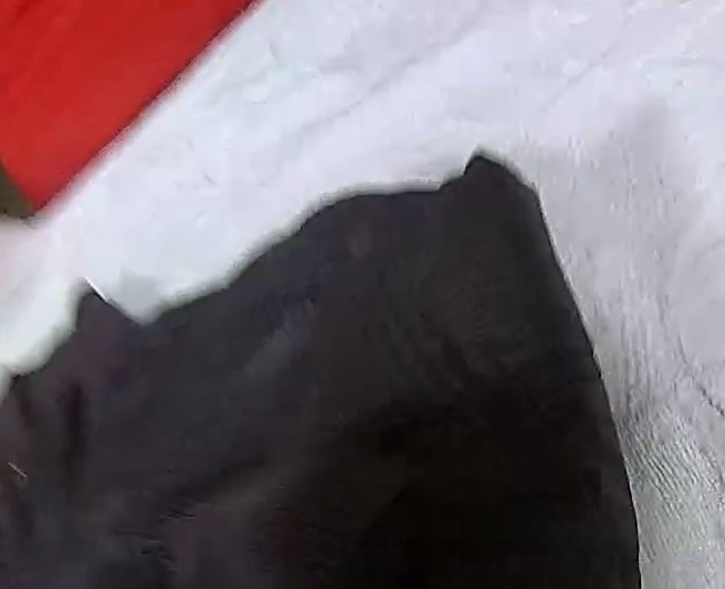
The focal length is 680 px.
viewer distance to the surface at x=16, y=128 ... 0.633 m
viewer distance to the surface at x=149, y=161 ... 0.470 m
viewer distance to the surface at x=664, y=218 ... 0.193 m
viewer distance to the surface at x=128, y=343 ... 0.309 m
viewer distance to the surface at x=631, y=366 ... 0.177 m
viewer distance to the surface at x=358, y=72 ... 0.352 m
